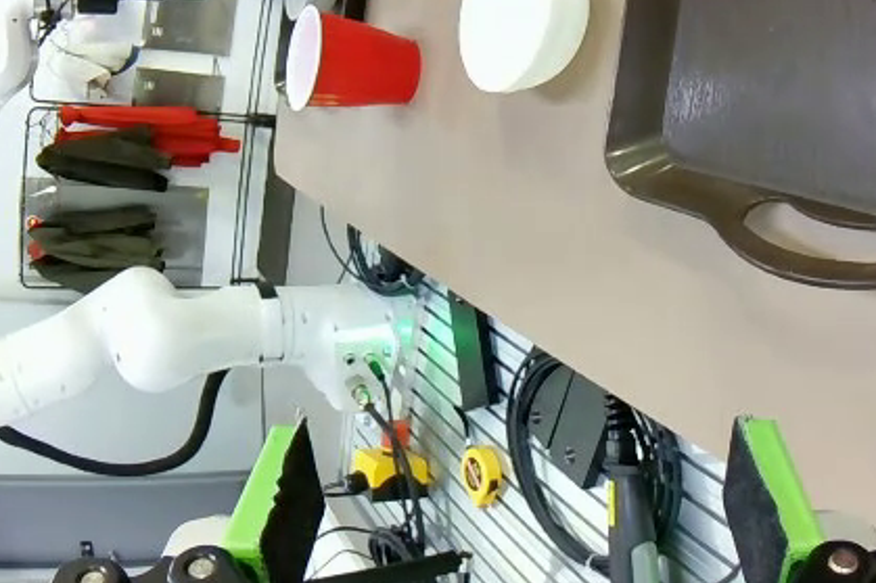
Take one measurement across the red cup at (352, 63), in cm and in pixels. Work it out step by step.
Real span ~ 7.7 cm
Endpoints: (352, 21), (352, 105)
Span in the image = 105 - 21 = 84 px
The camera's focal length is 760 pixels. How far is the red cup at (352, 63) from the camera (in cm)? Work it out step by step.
Distance = focal length * real span / span in the image = 760 * 7.7 / 84 = 69.7 cm
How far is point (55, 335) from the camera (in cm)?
84.0
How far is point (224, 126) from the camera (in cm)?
407.5
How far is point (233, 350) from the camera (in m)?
0.95
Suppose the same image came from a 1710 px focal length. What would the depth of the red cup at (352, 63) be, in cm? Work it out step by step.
Distance = focal length * real span / span in the image = 1710 * 7.7 / 84 = 156.8 cm
